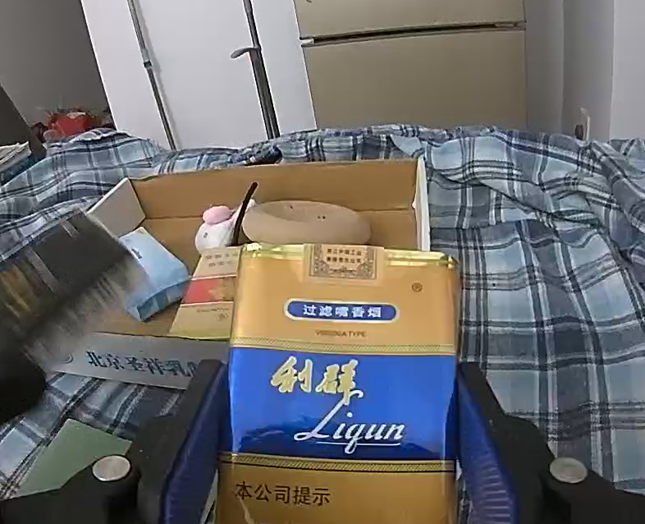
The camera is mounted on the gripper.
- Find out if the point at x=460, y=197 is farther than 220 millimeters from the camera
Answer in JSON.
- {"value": true}
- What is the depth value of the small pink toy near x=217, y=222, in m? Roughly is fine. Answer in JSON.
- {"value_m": 0.33}
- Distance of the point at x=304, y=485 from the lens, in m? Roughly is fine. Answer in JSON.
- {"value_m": 0.10}
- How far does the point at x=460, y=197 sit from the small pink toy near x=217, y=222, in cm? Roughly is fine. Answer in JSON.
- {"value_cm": 18}
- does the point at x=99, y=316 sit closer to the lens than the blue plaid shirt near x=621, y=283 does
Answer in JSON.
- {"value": true}
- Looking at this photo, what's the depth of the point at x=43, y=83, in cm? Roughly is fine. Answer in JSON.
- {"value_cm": 282}
